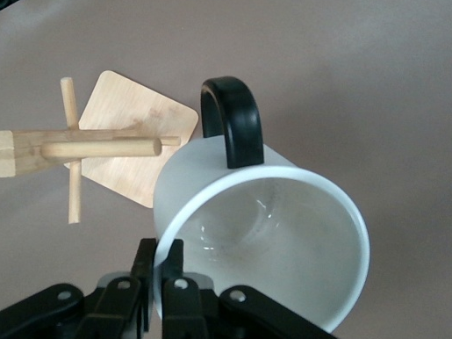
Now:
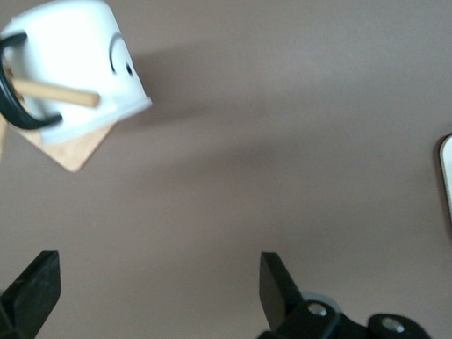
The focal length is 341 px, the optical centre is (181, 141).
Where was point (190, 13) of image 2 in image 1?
[232, 20]
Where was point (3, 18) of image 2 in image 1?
[57, 77]
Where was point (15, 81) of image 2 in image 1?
[73, 145]
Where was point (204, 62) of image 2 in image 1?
[260, 66]
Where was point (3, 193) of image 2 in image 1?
[92, 242]
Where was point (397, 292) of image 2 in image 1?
out of view
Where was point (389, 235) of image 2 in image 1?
out of view
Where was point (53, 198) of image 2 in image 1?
[140, 239]
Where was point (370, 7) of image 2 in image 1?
out of view
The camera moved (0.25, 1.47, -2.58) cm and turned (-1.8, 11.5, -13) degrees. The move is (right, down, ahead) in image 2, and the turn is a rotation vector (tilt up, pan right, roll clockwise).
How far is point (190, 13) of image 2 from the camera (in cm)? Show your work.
Match in image 1: (232, 20)
Lens distortion: small
Corrected for the turn = (232, 20) rotated by (1.8, -11.5, 13) degrees = (191, 17)
Parallax in y = 17 - 13 = 4 px, too small to triangulate
Depth by eye: about 53.1 cm
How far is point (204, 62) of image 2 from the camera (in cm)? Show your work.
Match in image 1: (260, 66)
Lens distortion: small
Corrected for the turn = (260, 66) rotated by (1.8, -11.5, 13) degrees = (207, 69)
Parallax in y = 69 - 62 = 7 px, too small to triangulate
Depth by eye: about 53.9 cm
